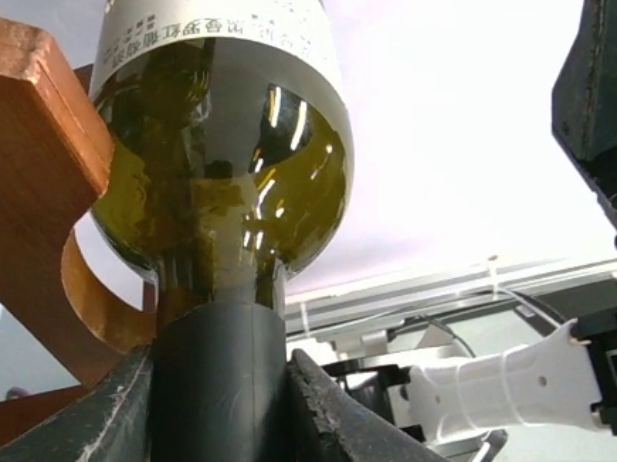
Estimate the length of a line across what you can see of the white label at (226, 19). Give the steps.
True span ≈ 5.8 cm
Endpoints: (105, 19), (326, 19)
Span in the image = 326 − 105 = 221 px
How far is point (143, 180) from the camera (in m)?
0.137
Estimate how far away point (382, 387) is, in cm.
50.5
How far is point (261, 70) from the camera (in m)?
0.138
